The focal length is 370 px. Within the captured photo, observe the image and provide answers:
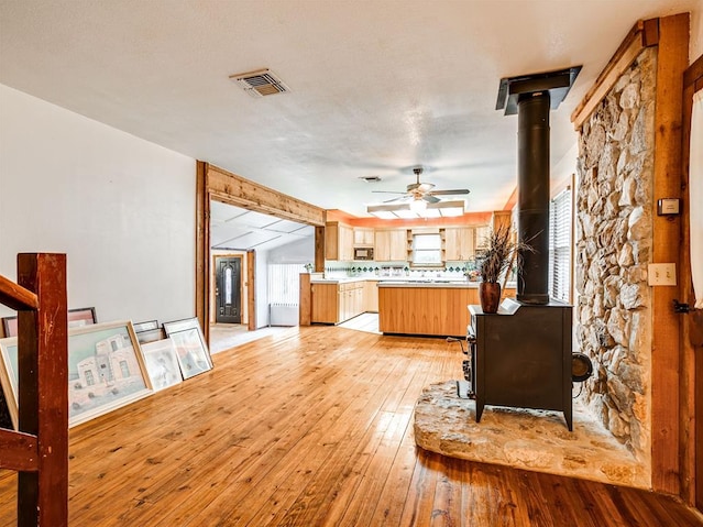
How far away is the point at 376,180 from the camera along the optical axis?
17.7 feet

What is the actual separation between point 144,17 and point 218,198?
3.00m

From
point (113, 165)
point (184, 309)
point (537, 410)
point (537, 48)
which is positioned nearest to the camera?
point (537, 48)

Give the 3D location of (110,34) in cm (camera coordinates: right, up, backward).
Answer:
(-129, 123, -197)

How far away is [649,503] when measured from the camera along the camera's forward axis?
1.86m

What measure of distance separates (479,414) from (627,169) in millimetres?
1766

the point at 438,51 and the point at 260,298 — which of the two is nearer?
the point at 438,51

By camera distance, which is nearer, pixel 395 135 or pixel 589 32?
pixel 589 32

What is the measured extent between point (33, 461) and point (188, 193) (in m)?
3.72

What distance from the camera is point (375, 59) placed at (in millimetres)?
2223

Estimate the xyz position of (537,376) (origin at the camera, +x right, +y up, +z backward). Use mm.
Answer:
(1205, -734, -2384)

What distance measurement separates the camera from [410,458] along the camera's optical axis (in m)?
2.32

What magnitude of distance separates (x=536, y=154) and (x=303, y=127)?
1.93 m

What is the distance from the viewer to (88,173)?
313 cm

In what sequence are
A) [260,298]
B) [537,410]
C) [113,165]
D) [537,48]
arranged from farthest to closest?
[260,298] → [113,165] → [537,410] → [537,48]

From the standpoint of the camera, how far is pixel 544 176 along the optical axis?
98.0 inches

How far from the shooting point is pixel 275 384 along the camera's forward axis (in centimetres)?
372

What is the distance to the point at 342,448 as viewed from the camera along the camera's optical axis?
96.0 inches

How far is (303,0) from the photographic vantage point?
172cm

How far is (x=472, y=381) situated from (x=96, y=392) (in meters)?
3.01

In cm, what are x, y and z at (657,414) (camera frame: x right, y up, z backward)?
(159, -78, -191)

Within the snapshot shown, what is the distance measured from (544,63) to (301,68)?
59.4 inches
